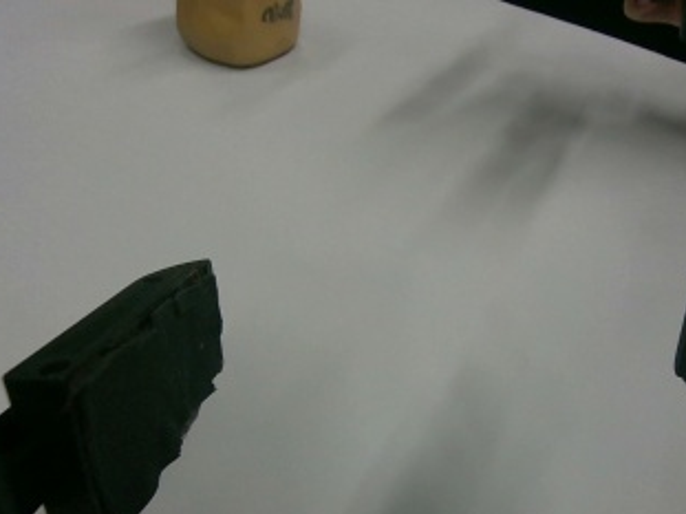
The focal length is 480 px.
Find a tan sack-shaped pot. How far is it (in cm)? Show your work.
Pixel: (239, 31)
Endpoints: (179, 33), (298, 33)
Size in pixels = 298 − 179 = 119 px
Physical size ≈ 7.8 cm
Depth = focal length × physical size ÷ size in pixels = 480 × 7.8 ÷ 119 = 31.5 cm
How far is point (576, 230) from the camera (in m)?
0.26
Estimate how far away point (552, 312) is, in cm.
21.5
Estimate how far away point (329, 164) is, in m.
0.26
